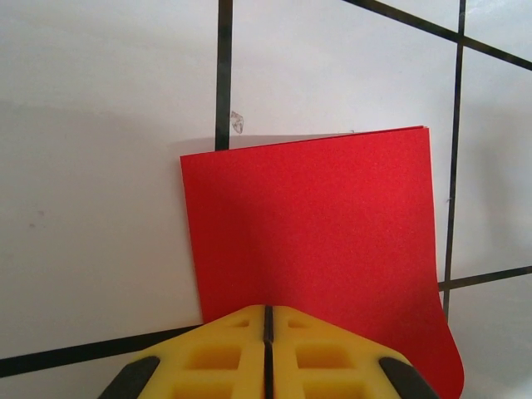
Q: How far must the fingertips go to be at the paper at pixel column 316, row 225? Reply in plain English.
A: My estimate: 3.1 cm.
